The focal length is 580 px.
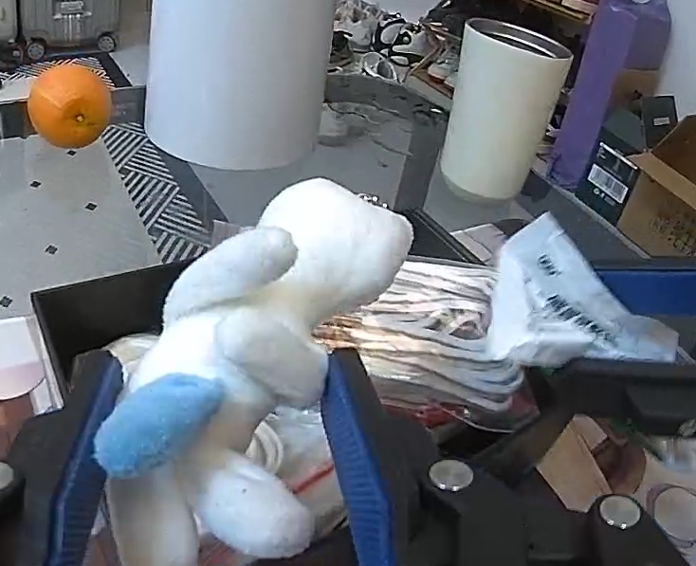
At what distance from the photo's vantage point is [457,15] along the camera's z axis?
5.914 ft

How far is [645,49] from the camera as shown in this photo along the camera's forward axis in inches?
52.23

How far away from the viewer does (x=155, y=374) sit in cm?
10.9

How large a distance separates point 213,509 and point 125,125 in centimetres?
41.8

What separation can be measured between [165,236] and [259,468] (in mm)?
265

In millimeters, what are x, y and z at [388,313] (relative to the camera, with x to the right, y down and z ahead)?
(15, 11, 208)

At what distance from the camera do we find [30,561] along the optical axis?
0.206ft

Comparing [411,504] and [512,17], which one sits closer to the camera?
[411,504]

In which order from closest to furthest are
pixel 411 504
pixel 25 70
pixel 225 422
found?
pixel 411 504 < pixel 225 422 < pixel 25 70

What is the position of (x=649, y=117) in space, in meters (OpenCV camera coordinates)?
(0.789, -0.386, 1.307)

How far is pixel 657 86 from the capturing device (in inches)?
57.43

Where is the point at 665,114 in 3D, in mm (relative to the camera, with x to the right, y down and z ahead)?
(864, -405, 1340)

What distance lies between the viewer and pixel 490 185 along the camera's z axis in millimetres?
431

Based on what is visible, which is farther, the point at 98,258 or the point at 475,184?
the point at 475,184

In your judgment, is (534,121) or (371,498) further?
(534,121)

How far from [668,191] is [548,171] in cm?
40.4

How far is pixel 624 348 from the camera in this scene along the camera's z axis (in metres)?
0.166

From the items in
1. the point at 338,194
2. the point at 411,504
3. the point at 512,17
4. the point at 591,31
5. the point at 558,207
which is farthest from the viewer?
the point at 512,17

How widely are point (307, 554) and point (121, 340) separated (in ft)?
0.357

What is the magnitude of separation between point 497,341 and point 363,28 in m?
2.120

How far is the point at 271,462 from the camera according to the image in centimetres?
16.3

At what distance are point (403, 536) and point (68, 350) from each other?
157 mm

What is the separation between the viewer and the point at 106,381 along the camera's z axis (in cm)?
10.1
